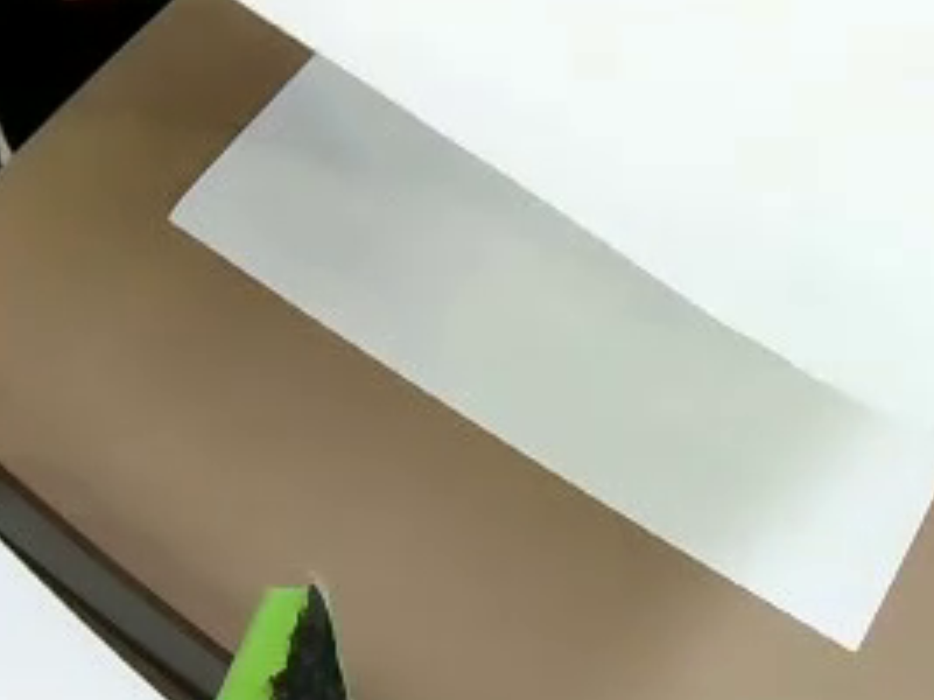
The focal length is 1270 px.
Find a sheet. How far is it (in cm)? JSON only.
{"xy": [393, 236], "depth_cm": 46.7}
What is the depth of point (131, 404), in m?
0.419
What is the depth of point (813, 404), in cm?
46.1
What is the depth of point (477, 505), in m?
0.423
